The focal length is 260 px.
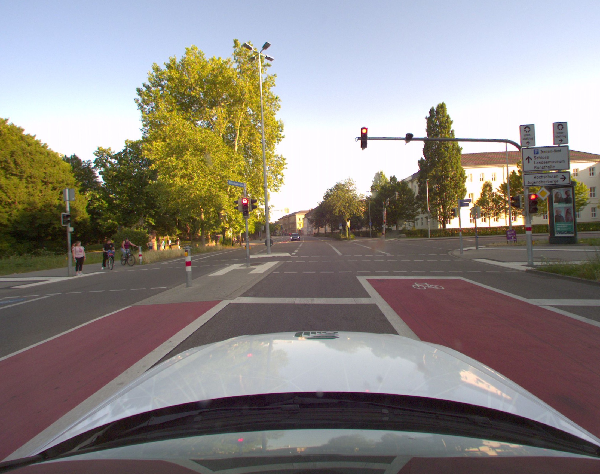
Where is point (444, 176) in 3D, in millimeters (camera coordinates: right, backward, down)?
(22089, -39012, -9076)

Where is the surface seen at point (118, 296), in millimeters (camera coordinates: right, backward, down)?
(-5051, -7718, 1638)

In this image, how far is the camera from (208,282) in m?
9.01

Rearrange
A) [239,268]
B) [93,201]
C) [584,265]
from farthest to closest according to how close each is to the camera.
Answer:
[93,201]
[239,268]
[584,265]

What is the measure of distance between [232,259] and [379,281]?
11904 mm

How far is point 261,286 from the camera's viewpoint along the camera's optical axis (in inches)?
293

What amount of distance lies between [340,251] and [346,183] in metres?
27.5

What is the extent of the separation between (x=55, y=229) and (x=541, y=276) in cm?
4281

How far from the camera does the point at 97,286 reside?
10086 mm

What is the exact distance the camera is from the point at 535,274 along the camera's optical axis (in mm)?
8746

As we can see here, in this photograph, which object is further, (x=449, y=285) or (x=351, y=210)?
(x=351, y=210)

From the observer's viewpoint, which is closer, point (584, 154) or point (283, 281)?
point (283, 281)

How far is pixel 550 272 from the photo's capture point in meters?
8.56

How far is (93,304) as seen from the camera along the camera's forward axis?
6.91 meters

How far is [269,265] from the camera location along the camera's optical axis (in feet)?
41.5

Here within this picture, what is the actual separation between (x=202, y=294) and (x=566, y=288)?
951 centimetres

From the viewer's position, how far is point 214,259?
61.7ft

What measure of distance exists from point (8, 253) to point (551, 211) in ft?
160

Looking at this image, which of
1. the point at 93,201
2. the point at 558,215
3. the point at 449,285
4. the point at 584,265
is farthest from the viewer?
the point at 93,201

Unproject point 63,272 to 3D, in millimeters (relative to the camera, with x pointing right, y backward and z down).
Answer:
(-13423, -15838, 1955)

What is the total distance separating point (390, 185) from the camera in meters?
47.0

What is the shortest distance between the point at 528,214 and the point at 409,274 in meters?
47.7

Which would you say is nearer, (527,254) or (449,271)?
(449,271)
